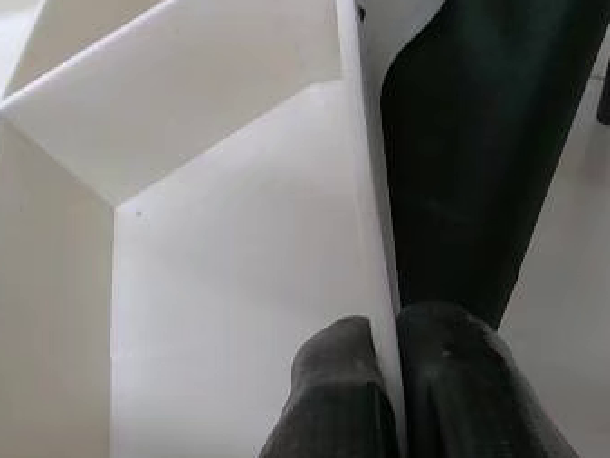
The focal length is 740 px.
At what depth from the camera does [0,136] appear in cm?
14.1

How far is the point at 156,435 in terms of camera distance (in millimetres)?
129

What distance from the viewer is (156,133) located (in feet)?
0.489

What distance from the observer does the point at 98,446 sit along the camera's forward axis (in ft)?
0.431

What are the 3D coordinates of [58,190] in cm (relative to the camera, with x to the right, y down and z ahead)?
(-4.8, -0.7, 14.8)

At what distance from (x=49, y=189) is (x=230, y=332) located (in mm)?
46

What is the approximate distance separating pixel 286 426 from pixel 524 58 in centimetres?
9.2

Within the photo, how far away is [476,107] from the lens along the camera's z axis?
5.24 inches

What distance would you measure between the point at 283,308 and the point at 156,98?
4.7cm

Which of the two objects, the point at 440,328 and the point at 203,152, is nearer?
the point at 440,328

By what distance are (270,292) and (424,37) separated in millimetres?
54

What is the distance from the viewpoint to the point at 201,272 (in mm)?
141

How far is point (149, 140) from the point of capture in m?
0.150

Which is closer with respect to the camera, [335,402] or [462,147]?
[335,402]

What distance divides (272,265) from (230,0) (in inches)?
1.88

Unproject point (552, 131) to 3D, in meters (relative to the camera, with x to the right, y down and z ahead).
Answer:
(0.044, -0.017, 0.131)

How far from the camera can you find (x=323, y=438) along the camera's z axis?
0.066 m

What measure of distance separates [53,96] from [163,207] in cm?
2.9

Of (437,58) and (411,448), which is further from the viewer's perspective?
(437,58)

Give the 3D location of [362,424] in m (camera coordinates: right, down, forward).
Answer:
(0.005, 0.018, 0.068)

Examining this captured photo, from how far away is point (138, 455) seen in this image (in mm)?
129
